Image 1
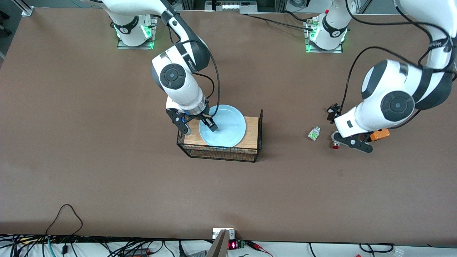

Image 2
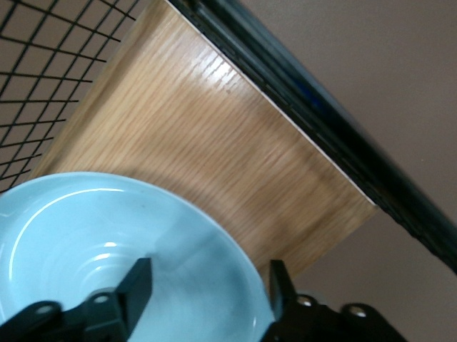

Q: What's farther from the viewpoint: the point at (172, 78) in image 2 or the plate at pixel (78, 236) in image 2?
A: plate at pixel (78, 236) in image 2
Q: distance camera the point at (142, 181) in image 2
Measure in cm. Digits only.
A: 14.3
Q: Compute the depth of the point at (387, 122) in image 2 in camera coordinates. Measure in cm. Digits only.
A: 28.3
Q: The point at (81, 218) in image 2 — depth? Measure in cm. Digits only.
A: 15.2
